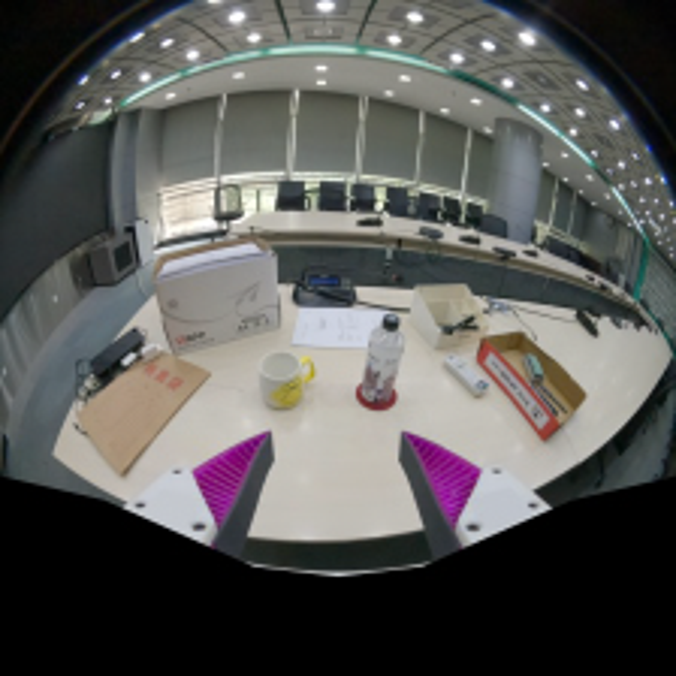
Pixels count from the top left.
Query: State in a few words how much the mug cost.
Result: Can't tell from the photo.
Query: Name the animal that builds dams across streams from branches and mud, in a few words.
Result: The beaver
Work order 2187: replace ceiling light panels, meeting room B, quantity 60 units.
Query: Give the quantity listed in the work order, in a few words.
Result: 60 units
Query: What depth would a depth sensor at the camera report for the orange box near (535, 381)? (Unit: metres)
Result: About 0.60 m.
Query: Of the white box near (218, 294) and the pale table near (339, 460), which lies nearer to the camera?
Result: The pale table.
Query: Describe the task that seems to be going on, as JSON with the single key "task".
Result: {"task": "using a two-fingered gripper to handle items on a table, possibly the mug or the bottle"}
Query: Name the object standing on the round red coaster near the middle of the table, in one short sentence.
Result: It is a bottle with a dark cap.
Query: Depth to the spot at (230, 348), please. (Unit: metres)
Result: About 0.65 m.
